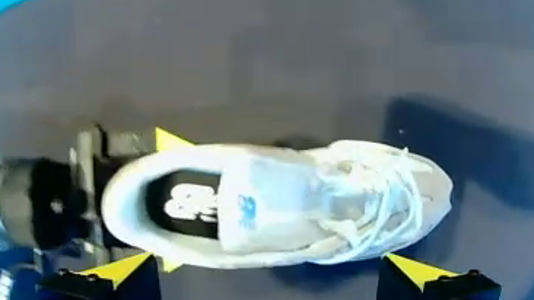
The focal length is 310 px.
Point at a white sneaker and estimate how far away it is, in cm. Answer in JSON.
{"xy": [222, 207], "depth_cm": 19.8}
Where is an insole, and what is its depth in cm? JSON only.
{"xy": [180, 197], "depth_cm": 25.0}
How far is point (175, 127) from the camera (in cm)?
29.5
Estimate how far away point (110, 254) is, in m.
0.24
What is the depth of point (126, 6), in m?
0.30
